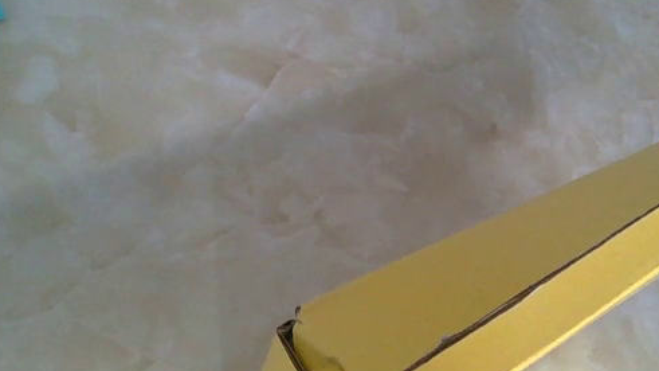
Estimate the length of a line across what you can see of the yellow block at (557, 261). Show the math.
Physical span ~ 3.3 cm
Endpoints: (530, 203), (585, 323)
Apparent span = sqrt((585 - 530)**2 + (323 - 203)**2) = 132 px
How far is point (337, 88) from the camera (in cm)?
29.5
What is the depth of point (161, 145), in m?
0.243
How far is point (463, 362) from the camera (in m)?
0.097
